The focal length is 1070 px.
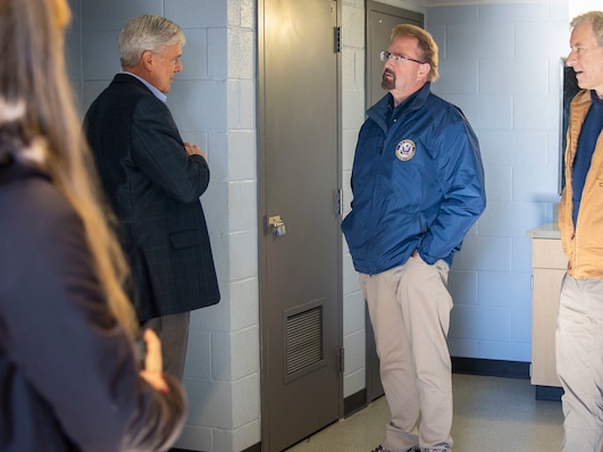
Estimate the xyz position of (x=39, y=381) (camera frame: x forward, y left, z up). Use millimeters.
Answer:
(1272, 309, -183)

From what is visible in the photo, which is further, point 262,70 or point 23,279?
point 262,70

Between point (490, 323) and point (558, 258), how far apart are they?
0.89 metres

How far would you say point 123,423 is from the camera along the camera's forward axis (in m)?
1.30

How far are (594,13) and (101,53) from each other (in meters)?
1.97

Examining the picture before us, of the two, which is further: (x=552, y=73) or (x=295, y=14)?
(x=552, y=73)

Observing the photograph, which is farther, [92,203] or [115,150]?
[115,150]

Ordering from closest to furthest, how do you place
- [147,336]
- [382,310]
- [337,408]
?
[147,336] → [382,310] → [337,408]

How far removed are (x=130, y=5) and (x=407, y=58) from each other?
113cm

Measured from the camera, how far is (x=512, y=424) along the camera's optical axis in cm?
497

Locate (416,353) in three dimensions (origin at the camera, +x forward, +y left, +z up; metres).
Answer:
(4.17, -0.45, -0.50)

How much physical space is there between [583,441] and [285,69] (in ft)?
6.30

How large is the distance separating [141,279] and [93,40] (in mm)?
1289

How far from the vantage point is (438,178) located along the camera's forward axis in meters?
4.08

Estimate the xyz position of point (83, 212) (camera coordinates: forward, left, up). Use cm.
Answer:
(133, 27, 2)

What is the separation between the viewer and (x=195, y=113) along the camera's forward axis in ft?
13.8

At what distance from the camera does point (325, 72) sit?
4.79 m

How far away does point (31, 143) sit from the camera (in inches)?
51.3

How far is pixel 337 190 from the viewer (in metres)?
4.96

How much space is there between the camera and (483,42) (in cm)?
592

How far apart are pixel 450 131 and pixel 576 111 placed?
53 centimetres

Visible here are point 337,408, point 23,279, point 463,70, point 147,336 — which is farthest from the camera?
point 463,70

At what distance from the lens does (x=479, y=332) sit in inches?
237
